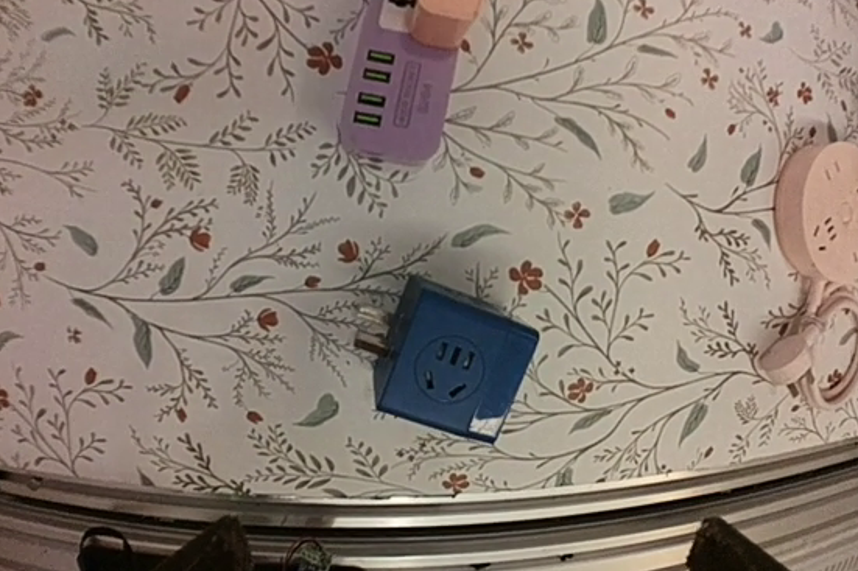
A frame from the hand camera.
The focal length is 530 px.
Someone sees this photo reflected in a mirror. Which half, right or left, should they look at to find the pink adapter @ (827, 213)?
=> left
To keep the pink adapter in the shot while discarding one half, right or left, which half goes?
=> left
